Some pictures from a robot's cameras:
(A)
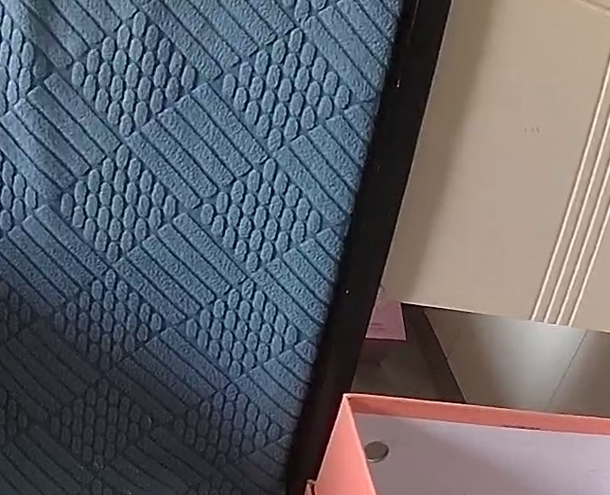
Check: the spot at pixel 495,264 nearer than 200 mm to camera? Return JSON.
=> {"value": false}
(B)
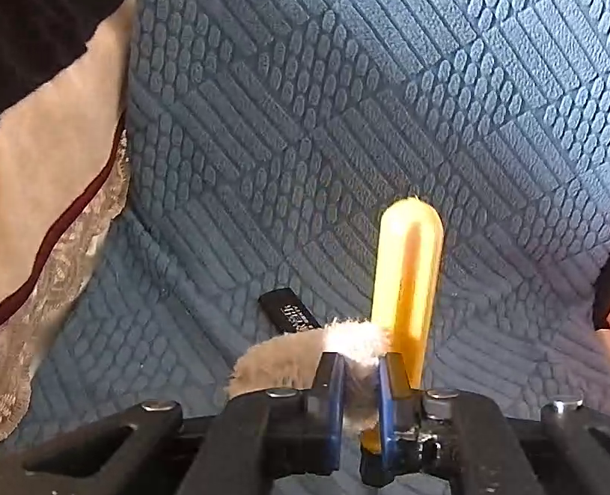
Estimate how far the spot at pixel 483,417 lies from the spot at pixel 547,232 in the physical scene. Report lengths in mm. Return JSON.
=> {"value_mm": 300}
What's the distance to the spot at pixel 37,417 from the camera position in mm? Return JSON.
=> {"value_mm": 247}
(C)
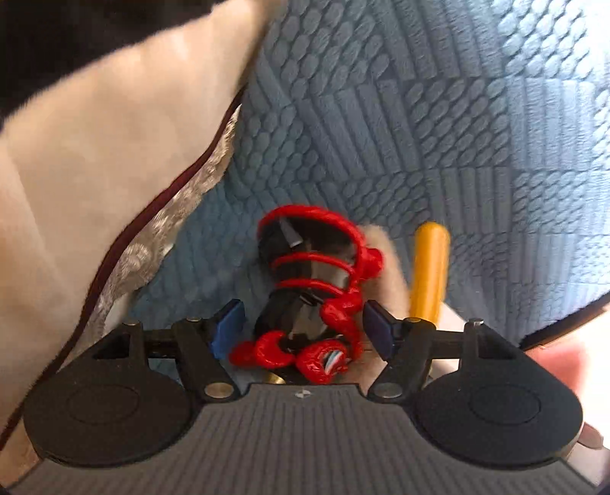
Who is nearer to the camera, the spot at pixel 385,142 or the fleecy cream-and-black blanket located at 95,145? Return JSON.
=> {"value": "fleecy cream-and-black blanket located at 95,145"}
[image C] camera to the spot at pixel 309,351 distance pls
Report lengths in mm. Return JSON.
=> {"value_mm": 111}
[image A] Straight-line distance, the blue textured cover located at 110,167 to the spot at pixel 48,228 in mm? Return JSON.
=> {"value_mm": 56}
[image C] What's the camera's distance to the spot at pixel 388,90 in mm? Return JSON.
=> {"value_mm": 108}
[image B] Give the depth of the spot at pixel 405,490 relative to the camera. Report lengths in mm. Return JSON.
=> {"value_mm": 250}
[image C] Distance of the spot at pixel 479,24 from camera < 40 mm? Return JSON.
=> {"value": false}
